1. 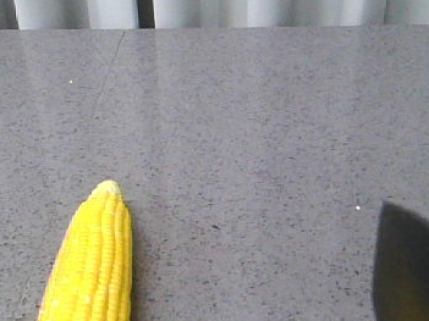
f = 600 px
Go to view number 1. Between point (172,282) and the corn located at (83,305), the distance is 88 millimeters.
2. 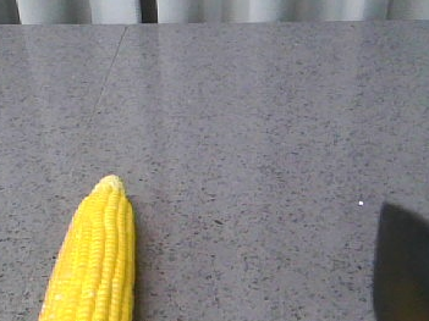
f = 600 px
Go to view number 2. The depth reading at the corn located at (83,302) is 324 millimeters.
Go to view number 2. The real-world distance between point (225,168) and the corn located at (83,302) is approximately 202 millimeters.
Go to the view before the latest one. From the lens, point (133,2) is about 734 millimeters away.
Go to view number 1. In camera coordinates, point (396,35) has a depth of 713 millimeters.
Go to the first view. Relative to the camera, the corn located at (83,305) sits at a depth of 325 millimeters.
